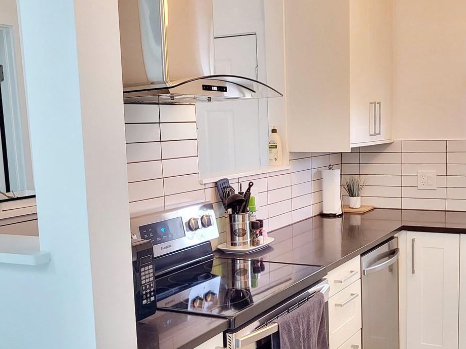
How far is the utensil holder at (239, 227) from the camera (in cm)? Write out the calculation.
Endpoints: (239, 213), (240, 247)
Actual size: about 16.9 cm
Size in the image = sqrt((240 - 239)^2 + (247 - 213)^2) = 34 px
Focal length: about 610 px
Depth = focal length * actual size / size in the image = 610 * 16.9 / 34 = 303.2 cm
